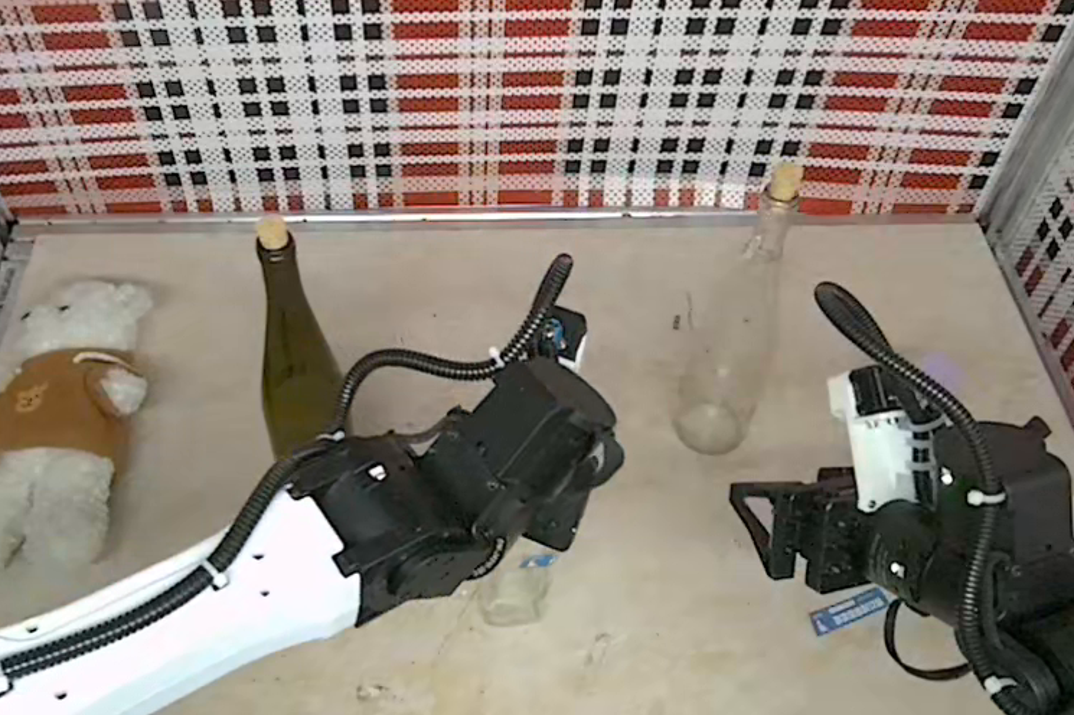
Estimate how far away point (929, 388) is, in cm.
54.5
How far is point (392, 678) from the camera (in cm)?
89.0
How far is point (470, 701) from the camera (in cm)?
88.4
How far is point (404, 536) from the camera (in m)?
0.500
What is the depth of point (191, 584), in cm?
46.7
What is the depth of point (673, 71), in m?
1.142
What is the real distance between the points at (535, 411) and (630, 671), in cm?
45.6
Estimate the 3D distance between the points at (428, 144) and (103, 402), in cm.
48.4
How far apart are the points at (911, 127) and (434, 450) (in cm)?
86.7
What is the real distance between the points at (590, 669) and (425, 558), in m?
0.456
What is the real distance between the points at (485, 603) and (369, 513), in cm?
46.2
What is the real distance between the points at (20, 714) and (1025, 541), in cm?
49.8
